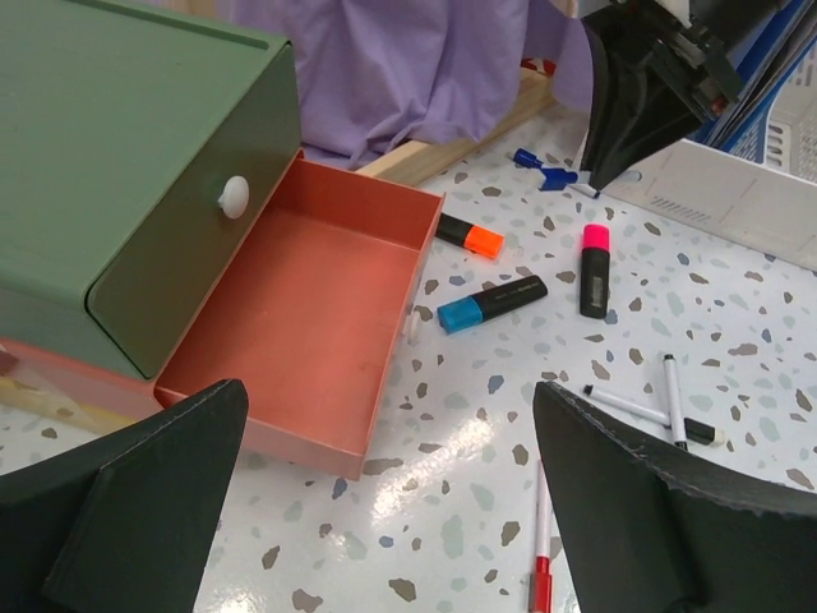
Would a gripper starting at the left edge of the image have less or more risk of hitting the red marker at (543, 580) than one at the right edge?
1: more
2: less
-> 2
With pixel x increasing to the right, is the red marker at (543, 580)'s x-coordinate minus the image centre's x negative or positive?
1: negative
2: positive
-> 2
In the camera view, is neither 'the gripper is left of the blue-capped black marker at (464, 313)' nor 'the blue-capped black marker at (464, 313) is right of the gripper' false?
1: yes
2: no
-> 1
